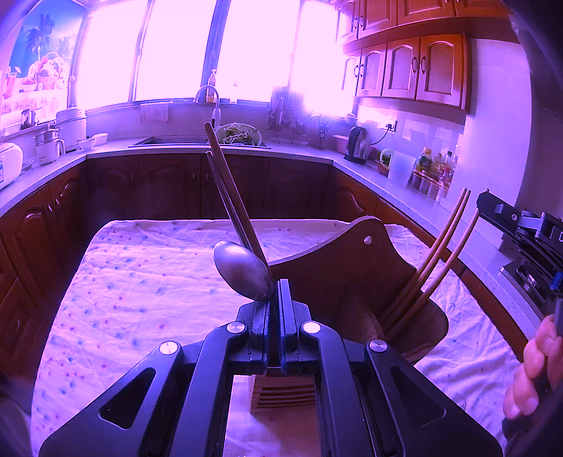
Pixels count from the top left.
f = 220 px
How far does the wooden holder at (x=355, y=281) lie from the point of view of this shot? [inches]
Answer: The depth is 6 inches.
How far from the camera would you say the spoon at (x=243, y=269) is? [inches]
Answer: Estimated at 4 inches.
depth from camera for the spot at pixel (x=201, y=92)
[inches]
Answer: Maybe 51 inches.
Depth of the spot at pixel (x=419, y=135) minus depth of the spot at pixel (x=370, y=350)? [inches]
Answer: Around 38 inches, I think.
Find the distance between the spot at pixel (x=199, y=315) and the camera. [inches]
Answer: It's about 10 inches away.
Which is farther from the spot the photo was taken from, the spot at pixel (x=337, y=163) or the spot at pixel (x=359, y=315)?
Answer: I'd go with the spot at pixel (x=337, y=163).
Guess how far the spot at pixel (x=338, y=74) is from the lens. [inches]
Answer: Its depth is about 55 inches.
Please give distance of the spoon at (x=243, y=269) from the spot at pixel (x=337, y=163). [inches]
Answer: My estimate is 44 inches.
